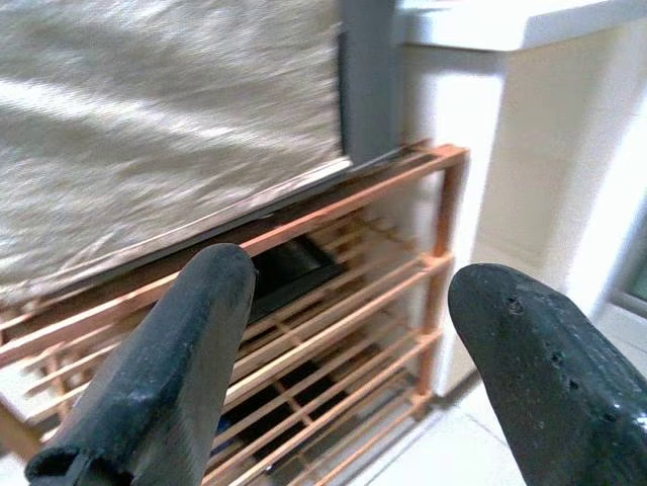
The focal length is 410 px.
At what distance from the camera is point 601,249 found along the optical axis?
34.55 inches

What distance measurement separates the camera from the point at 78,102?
26.5 cm

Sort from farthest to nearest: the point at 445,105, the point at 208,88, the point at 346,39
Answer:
the point at 445,105
the point at 346,39
the point at 208,88

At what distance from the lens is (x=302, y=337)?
20.95 inches

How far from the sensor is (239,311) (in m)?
0.09

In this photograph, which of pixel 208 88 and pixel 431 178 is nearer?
pixel 208 88

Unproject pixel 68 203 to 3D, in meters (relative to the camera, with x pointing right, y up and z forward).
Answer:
(-0.179, 0.025, 0.288)

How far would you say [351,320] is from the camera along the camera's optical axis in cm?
54.0

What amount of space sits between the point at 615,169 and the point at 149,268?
0.90 meters

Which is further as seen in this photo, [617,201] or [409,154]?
[617,201]

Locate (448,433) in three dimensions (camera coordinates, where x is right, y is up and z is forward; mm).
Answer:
(268, -400, 813)

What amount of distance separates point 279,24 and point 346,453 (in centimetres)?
74.4

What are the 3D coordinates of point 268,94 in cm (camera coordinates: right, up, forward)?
(-4.2, 12.2, 34.1)

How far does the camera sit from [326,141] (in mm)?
398

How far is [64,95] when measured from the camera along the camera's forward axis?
10.22 inches

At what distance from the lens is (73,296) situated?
0.32 m

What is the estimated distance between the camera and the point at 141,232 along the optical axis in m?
0.32

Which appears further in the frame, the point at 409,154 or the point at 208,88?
the point at 409,154

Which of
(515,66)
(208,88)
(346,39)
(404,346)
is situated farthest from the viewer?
(404,346)

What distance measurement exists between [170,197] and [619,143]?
852mm

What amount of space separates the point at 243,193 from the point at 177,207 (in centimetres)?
6.0

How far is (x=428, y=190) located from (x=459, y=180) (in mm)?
59

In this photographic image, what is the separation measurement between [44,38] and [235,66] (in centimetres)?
12.3
